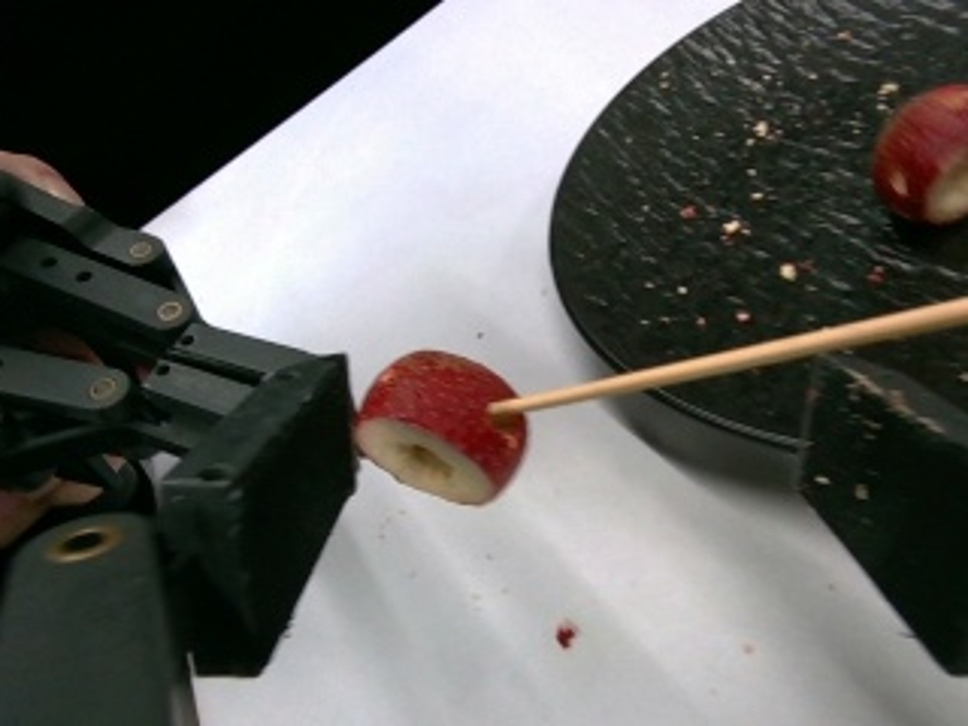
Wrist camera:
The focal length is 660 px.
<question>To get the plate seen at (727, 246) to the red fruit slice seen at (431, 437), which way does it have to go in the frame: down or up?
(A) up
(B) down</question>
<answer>B</answer>
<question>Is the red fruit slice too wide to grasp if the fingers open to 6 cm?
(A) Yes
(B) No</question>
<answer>B</answer>
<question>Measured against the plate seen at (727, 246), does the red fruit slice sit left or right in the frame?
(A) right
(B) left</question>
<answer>B</answer>
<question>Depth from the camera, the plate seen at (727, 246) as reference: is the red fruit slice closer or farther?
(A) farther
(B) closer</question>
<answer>B</answer>
